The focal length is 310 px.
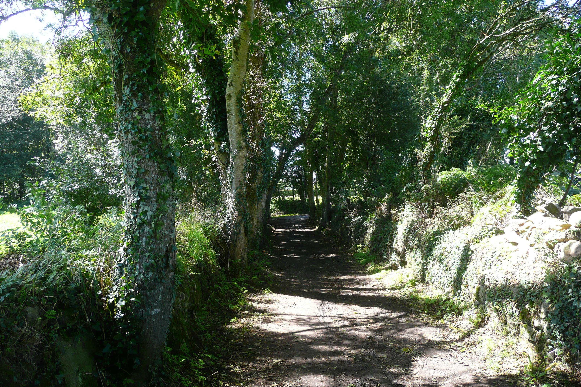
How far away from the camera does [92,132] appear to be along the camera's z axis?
15664mm

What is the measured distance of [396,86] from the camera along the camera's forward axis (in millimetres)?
15766

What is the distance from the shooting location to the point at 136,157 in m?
3.79

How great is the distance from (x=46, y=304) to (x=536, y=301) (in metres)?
5.95

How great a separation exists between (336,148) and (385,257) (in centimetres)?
1008

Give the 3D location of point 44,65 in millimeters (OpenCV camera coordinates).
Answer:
(-18542, -9642, 23703)

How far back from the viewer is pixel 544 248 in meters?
4.66

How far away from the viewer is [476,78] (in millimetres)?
12680

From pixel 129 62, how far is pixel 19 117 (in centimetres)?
2771

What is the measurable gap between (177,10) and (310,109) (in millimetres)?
12638

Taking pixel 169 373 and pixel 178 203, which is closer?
pixel 169 373

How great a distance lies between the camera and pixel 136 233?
12.3 feet

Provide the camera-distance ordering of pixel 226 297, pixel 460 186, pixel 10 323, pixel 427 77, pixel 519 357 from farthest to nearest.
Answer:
pixel 427 77
pixel 460 186
pixel 226 297
pixel 519 357
pixel 10 323

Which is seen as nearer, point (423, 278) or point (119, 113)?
point (119, 113)

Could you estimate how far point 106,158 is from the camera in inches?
471

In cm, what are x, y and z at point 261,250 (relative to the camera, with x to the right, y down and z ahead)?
(-125, 243, 1337)

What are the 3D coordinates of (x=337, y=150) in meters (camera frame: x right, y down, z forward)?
(3.01, -2.79, 20.23)

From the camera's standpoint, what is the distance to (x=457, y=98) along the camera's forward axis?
10219mm

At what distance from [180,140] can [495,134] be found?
14832 mm

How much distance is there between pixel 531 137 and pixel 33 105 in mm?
14867

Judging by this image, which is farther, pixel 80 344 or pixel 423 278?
pixel 423 278

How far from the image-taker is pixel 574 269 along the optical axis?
161 inches

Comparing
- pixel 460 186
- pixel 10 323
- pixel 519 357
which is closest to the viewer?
pixel 10 323
